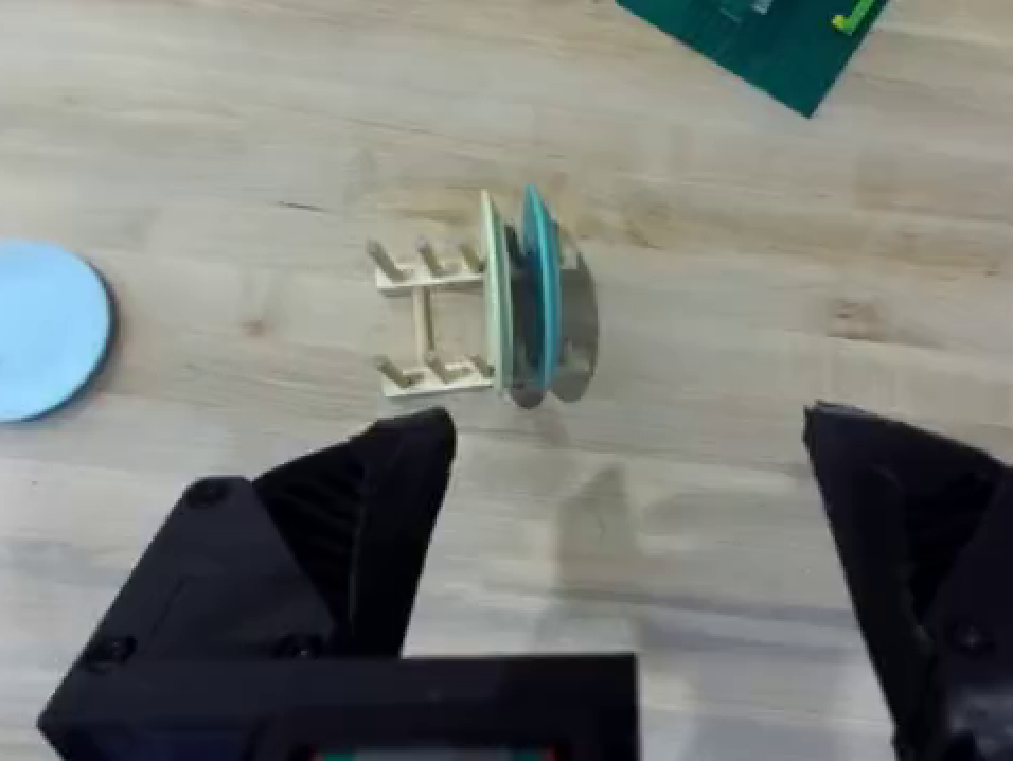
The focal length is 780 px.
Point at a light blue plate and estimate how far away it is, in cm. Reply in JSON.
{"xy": [24, 302], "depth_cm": 48.6}
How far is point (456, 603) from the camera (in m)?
0.463
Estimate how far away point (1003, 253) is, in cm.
51.8
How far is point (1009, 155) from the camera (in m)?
0.533
